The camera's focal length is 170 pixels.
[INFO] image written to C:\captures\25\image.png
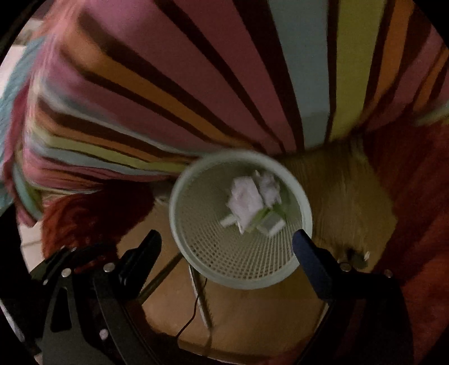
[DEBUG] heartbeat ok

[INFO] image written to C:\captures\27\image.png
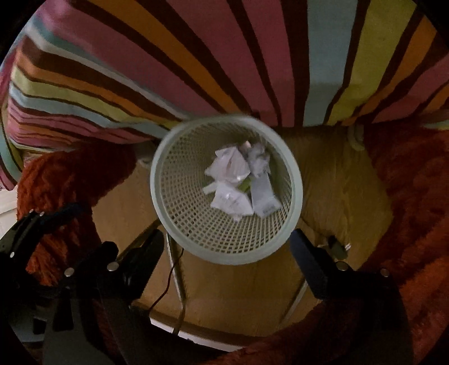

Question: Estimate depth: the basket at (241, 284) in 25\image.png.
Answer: The distance from the camera to the basket at (241, 284) in 25\image.png is 28.6 cm.

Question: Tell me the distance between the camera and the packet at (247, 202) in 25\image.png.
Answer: Seen from the camera, the packet at (247, 202) in 25\image.png lies at a depth of 38.5 cm.

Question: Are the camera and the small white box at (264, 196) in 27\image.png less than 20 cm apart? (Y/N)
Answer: N.

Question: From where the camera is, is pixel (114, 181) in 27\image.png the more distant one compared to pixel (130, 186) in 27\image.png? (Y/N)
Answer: N.

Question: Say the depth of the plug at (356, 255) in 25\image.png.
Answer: Looking through the camera, the plug at (356, 255) in 25\image.png is about 38.2 cm away.

